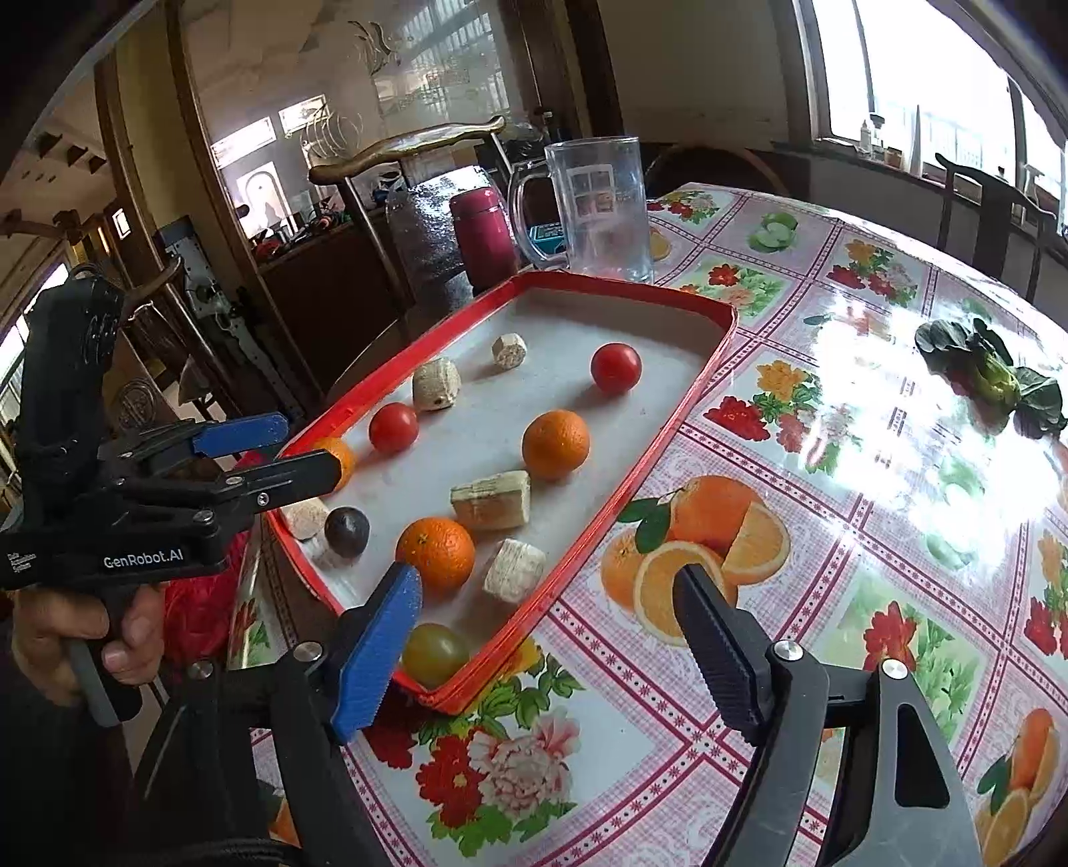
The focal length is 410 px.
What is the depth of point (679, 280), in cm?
36.1
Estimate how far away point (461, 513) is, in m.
0.188
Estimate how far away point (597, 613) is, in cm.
16.4
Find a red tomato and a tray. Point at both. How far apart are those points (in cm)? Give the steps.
Red tomato: pixel (617, 365), depth ≈ 24.1 cm
Tray: pixel (565, 314), depth ≈ 33.6 cm
Difference across the image ≈ 7.2 cm
Depth difference = 33.6 - 24.1 = 9.5 cm
Distance = √(difference across the image² + depth difference²) = √(7.2² + 9.5²) = 11.9 cm
